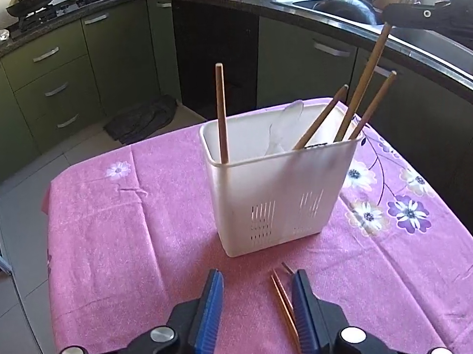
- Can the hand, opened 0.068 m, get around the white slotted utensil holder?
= no
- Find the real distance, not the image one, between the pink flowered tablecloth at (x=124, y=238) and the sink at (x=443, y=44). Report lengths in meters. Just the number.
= 1.191
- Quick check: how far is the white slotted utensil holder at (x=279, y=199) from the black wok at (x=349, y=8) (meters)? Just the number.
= 0.944
